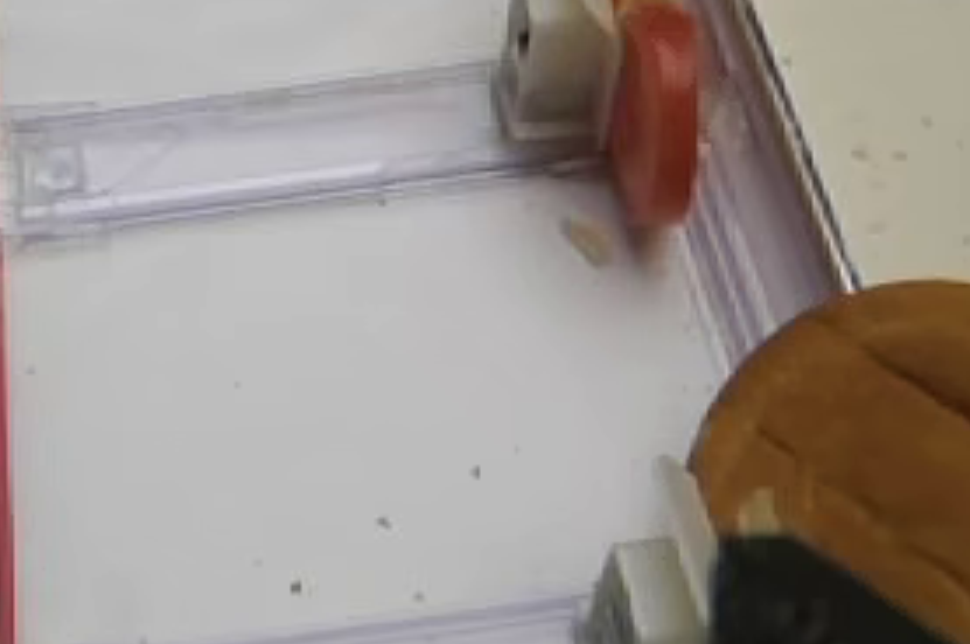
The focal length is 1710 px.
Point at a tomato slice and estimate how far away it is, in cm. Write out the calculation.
Location: (660, 85)
Edges: (650, 229), (657, 5)
Span in pixels = √((657 − 650)² + (229 − 5)²) = 224 px
Actual span ≈ 4.6 cm
Depth = focal length × actual span ÷ span in pixels = 1710 × 4.6 ÷ 224 = 35.1 cm
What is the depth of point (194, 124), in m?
0.41
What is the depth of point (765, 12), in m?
0.42
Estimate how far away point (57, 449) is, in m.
0.37
